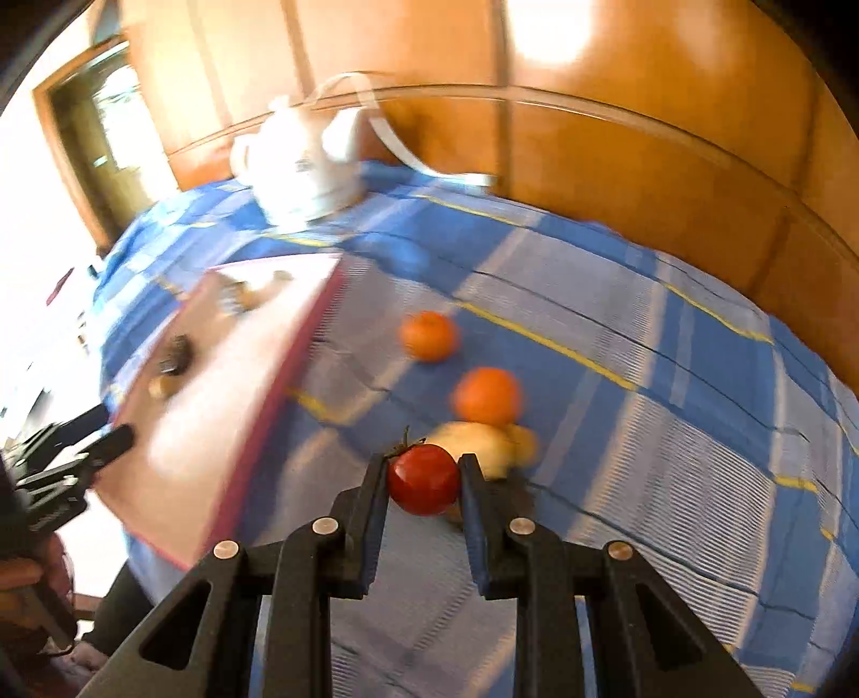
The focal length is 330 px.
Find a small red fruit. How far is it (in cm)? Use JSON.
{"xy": [424, 475], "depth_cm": 10.4}
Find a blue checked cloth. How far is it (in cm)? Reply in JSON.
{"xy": [690, 427], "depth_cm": 19.6}
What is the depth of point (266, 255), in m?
0.382
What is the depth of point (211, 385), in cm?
26.0
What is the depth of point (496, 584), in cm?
6.3
